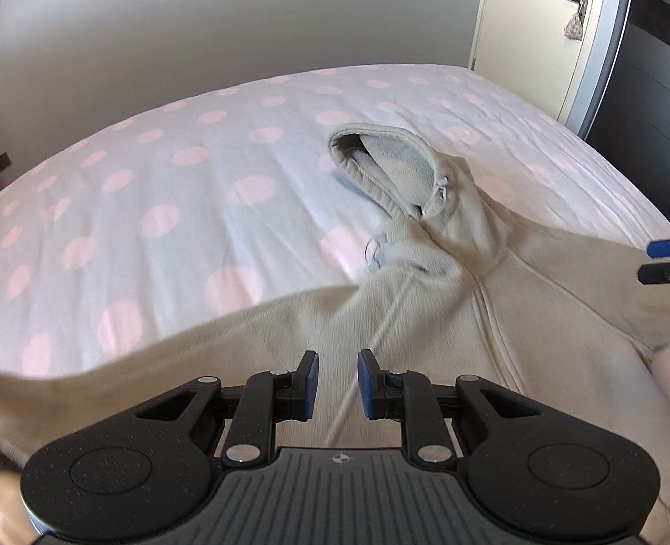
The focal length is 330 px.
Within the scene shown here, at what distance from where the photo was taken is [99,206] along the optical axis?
46.7 cm

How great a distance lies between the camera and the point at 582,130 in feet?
4.577

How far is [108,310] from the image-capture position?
339 mm

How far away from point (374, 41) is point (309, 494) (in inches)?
80.97

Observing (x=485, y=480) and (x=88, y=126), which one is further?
(x=88, y=126)

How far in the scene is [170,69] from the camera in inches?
47.76

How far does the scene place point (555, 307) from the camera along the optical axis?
1.127ft

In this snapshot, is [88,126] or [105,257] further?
[88,126]

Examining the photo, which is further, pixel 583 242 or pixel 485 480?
pixel 583 242

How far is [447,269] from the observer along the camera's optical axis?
1.004 ft

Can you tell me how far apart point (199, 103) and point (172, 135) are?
18.9 centimetres

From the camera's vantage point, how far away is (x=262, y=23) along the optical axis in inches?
48.96

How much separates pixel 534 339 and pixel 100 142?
0.979m

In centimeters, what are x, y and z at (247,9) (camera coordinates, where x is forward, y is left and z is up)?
(115.6, 42.0, 126.5)

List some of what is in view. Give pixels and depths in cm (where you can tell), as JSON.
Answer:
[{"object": "beige zip hoodie", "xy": [425, 338]}, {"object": "pale drawstring", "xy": [377, 254]}, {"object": "hood", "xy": [394, 163], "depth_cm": 41.0}]

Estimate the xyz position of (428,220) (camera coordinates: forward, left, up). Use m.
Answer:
(0.344, -0.101, 0.057)

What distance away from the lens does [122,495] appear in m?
0.042

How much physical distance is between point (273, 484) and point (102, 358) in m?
0.358
